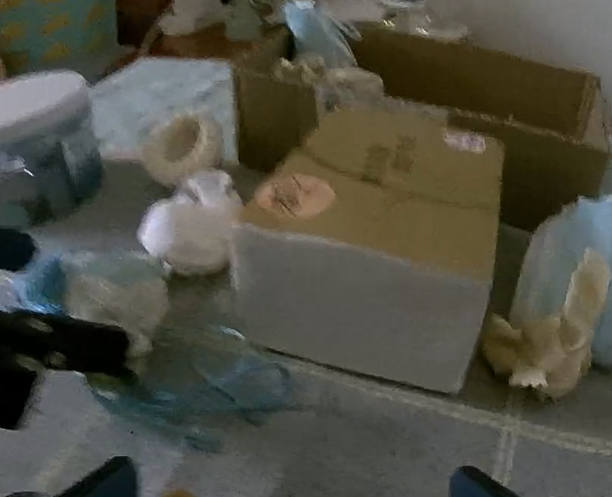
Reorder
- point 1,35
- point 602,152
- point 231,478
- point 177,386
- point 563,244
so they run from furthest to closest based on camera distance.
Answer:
point 1,35 → point 602,152 → point 563,244 → point 177,386 → point 231,478

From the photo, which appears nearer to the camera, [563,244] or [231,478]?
[231,478]

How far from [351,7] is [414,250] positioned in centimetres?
82.3

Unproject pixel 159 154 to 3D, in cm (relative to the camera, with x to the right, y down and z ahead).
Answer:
(-8.0, -5.4, 30.4)

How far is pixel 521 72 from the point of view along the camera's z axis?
1.242 ft

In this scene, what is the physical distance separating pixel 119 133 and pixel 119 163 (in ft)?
0.18

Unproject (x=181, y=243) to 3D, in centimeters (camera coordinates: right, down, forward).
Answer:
(-5.6, -0.3, 25.4)

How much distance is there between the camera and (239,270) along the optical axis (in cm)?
21.0

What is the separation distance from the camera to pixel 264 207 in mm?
210

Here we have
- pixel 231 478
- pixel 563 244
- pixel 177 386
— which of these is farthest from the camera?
pixel 563 244

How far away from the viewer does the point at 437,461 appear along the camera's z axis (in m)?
0.19

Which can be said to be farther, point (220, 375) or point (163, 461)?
point (220, 375)

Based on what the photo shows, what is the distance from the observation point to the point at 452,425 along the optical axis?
0.650 ft

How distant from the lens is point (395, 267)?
0.616ft

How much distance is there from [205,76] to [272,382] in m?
0.39

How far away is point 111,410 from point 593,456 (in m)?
0.19

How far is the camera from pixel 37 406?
203 millimetres

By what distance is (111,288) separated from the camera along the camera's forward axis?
22.4 centimetres

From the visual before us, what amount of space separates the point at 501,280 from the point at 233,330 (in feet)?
0.44

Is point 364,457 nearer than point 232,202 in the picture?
Yes

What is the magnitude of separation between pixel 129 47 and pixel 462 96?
71.4 centimetres

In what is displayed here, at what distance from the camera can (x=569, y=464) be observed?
0.18 m

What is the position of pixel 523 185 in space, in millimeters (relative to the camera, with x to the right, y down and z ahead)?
(118, -37, 294)
